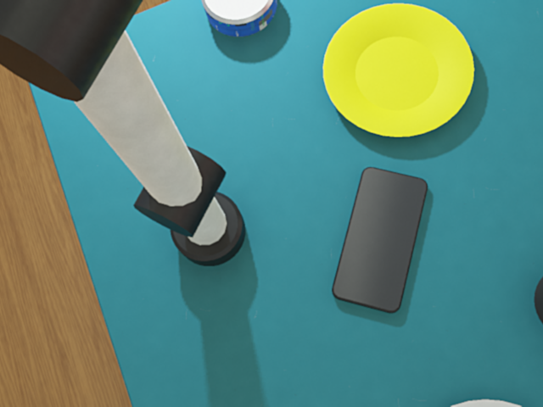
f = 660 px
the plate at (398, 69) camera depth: 28.9 inches.
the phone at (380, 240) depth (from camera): 26.6 inches.
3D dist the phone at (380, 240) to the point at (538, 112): 8.8 inches.
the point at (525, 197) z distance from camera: 26.8 inches.
